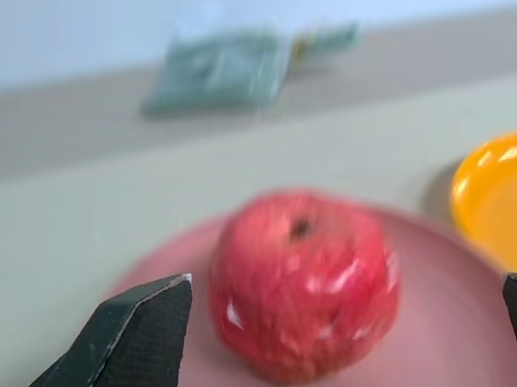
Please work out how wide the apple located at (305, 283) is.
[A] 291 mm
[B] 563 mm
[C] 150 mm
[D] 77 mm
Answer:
D
